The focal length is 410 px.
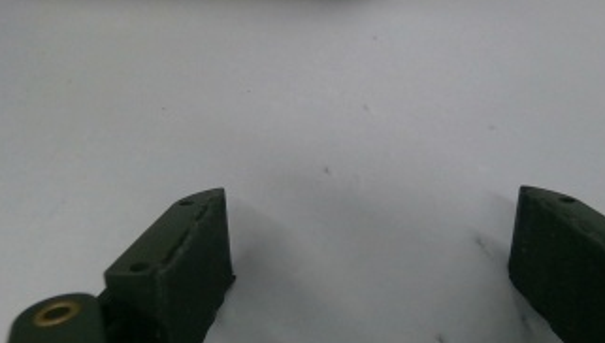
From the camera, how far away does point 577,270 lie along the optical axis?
0.073 metres

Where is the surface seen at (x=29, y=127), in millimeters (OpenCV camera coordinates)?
(-103, -17, 163)

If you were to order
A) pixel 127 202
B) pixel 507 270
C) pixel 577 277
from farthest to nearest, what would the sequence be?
pixel 127 202 > pixel 507 270 > pixel 577 277

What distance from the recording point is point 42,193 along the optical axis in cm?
14.9

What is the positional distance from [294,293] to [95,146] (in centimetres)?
9.2

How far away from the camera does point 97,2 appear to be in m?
0.193

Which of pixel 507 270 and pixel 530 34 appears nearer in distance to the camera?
pixel 507 270

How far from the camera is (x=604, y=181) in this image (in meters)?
0.134

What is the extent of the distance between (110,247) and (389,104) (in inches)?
4.22

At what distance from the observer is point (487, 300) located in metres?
0.107

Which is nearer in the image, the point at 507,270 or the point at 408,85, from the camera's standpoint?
the point at 507,270

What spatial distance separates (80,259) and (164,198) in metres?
0.031

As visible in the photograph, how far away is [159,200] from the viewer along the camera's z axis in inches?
5.53

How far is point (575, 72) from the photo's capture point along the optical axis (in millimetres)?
156

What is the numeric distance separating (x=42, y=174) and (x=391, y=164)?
0.405ft

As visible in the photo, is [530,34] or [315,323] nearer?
[315,323]

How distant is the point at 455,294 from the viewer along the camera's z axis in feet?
0.393

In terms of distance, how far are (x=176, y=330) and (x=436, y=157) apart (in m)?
0.105

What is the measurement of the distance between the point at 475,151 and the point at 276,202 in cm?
7.3

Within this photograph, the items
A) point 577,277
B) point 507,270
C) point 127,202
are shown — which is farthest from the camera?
point 127,202

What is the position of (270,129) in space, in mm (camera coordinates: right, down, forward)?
(-11, -16, 153)

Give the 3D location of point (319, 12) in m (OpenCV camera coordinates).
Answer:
(0.008, -0.069, 0.179)

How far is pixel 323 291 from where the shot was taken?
124mm
